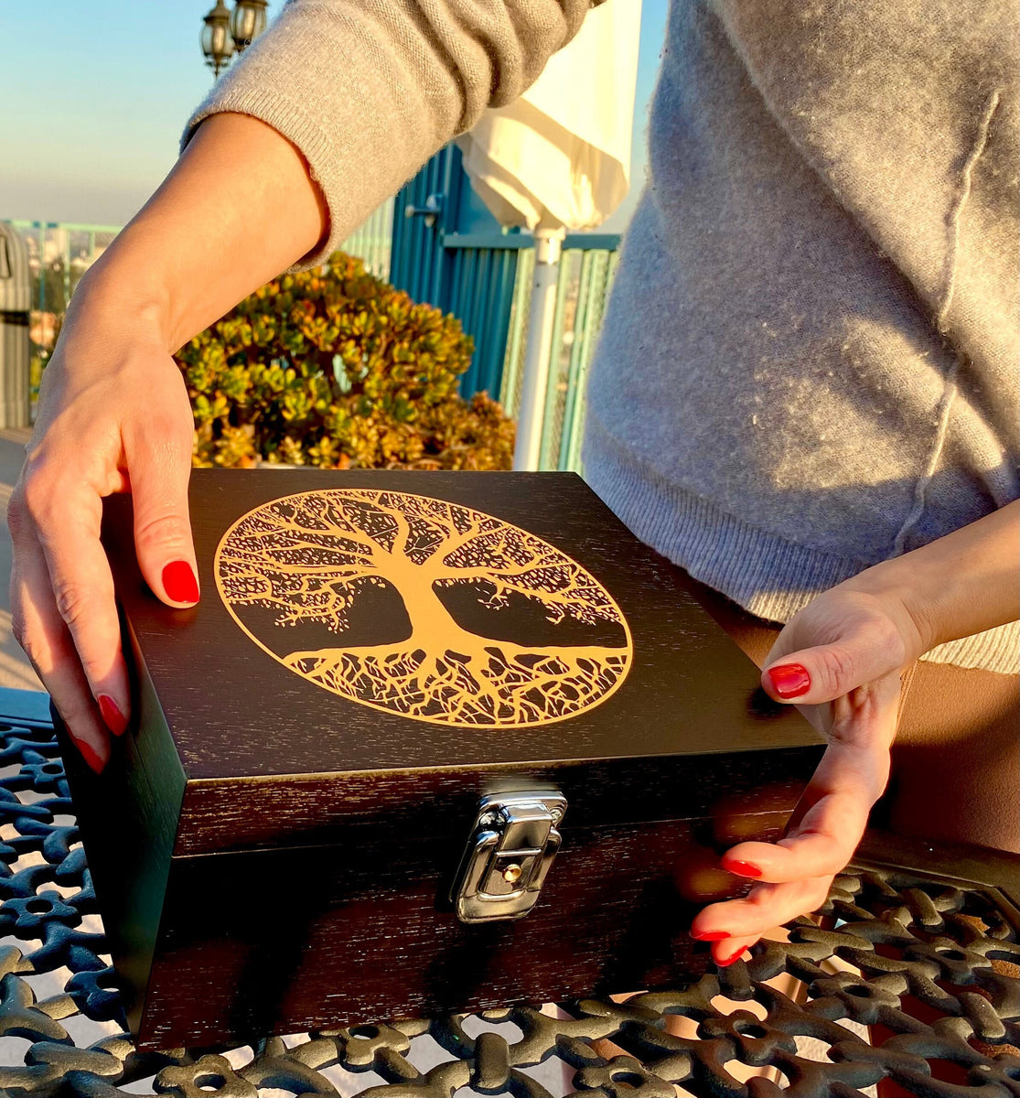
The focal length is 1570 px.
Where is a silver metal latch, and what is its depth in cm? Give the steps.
Position in the image: (508, 855)
Edges: (472, 921), (542, 791)
Span in the image = sqrt((542 - 472)**2 + (921 - 791)**2) = 148 px
Real span ~ 5.3 cm
Distance = focal length * real span / span in the image = 1570 * 5.3 / 148 = 56.2 cm
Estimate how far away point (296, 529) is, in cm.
64.9
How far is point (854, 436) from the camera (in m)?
0.74
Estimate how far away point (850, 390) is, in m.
0.74
